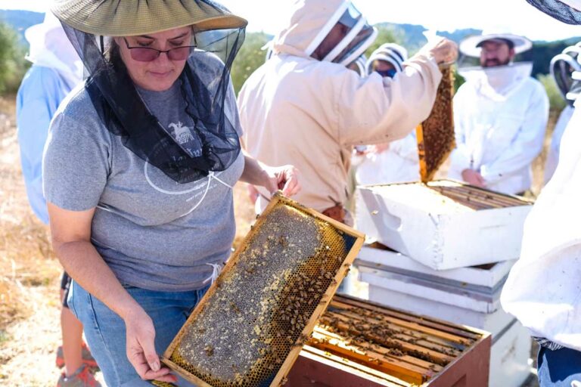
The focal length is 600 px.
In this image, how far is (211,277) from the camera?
93.6 inches

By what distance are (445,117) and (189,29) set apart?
209cm

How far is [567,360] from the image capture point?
1.70 meters

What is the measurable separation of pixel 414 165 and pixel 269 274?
3.59 meters

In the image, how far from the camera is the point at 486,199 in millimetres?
3348

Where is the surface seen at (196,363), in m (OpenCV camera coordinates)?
(-0.32, 0.57, 2.02)

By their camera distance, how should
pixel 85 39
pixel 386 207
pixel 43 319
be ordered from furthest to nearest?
pixel 43 319 → pixel 386 207 → pixel 85 39

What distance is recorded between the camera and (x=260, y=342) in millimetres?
2023

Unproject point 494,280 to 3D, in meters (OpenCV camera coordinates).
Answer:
(1.02, 0.44, 3.01)

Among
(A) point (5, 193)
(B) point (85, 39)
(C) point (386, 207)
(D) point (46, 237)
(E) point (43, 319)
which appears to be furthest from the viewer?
(A) point (5, 193)

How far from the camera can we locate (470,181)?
16.9 ft

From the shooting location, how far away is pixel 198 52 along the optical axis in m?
2.41

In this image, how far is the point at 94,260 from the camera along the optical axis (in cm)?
203

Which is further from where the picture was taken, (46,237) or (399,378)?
(46,237)

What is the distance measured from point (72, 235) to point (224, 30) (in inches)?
36.9

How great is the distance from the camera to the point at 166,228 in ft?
7.22

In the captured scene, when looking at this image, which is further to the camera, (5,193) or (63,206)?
(5,193)

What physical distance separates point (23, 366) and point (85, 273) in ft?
9.27

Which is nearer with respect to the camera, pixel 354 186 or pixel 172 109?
pixel 172 109

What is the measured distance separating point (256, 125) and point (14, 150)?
10423 mm

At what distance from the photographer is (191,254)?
7.43ft

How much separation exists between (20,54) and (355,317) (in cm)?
1915

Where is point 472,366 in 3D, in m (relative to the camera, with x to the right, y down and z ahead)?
(0.74, 0.70, 2.42)
